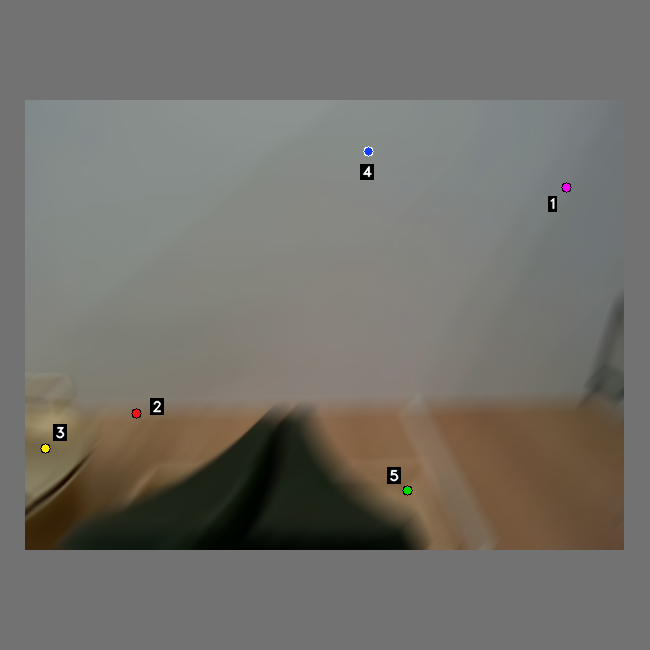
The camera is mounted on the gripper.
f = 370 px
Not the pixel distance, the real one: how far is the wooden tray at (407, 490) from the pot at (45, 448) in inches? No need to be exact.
Just about 12 inches.
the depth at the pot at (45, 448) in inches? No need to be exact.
12 inches from the camera.
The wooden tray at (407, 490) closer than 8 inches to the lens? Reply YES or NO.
NO
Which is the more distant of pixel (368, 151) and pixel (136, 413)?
Pixel (136, 413) is more distant.
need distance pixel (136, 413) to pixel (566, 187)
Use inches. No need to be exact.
Approximately 23 inches.
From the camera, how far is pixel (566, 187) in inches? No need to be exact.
Approximately 16 inches.
